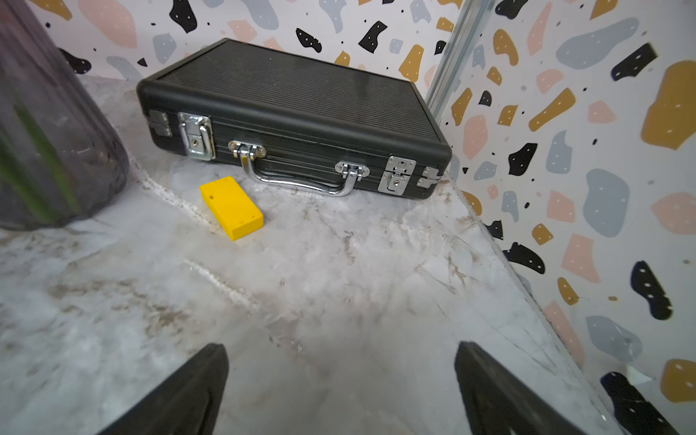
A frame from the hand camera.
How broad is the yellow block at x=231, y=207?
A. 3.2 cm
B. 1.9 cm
A. 3.2 cm
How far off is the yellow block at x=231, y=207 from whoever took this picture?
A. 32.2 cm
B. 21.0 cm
B. 21.0 cm
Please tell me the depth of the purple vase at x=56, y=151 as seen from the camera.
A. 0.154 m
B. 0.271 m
A. 0.154 m
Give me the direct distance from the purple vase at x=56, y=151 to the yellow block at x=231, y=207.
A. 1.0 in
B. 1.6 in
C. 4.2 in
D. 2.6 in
C. 4.2 in
